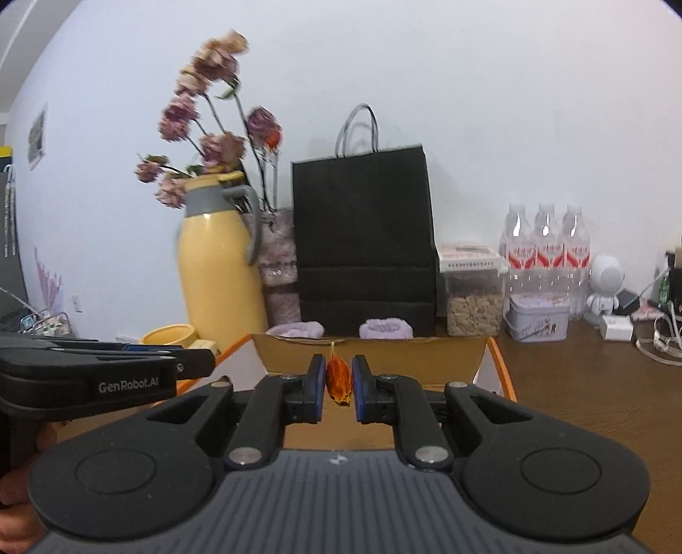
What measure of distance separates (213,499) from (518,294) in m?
0.583

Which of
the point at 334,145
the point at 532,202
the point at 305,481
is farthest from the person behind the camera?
the point at 334,145

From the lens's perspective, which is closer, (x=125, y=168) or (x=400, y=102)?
(x=400, y=102)

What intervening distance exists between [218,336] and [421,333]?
34.4 cm

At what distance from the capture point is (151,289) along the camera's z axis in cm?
92.9

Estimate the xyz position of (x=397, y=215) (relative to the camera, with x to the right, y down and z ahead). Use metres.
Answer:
(0.096, -0.114, 0.512)

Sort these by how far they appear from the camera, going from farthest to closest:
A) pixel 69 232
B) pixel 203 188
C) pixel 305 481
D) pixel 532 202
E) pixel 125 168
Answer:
pixel 69 232, pixel 125 168, pixel 532 202, pixel 203 188, pixel 305 481

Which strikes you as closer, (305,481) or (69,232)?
(305,481)

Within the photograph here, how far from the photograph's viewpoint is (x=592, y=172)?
45.6 cm

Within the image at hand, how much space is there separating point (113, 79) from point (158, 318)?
3.062ft

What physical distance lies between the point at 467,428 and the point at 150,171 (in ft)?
2.425

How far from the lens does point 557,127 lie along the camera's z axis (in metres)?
0.460

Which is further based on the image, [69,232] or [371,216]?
[69,232]

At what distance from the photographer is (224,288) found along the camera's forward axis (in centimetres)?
47.8

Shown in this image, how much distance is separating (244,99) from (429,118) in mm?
438

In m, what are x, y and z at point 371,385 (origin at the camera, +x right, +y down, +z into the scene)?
(0.010, 0.032, 0.098)

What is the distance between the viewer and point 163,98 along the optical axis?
72.6cm

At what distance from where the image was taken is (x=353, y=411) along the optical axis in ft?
1.173

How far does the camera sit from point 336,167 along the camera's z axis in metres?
0.537

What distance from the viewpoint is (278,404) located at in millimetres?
78

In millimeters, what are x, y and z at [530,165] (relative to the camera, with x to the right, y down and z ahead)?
(369, -231, 504)

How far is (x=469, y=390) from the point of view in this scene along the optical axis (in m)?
0.083

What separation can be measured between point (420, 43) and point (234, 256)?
0.561 metres
